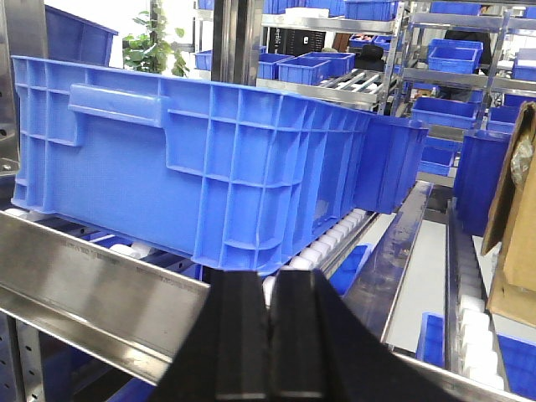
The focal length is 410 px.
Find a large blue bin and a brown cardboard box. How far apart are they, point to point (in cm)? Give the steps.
Large blue bin: pixel (484, 148), depth ≈ 67.4 cm
Brown cardboard box: pixel (512, 211), depth ≈ 39.8 cm
Offset in the image plane ≈ 14.4 cm
Depth offset = 67.4 − 39.8 = 27.6 cm
Distance = √(offset in the image plane² + depth offset²) = √(14.4² + 27.6²) = 31.1 cm
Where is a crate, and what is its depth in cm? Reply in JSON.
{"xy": [77, 39], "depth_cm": 126.4}
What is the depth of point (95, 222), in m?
0.45
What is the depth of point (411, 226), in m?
0.60
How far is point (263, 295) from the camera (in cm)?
9.9
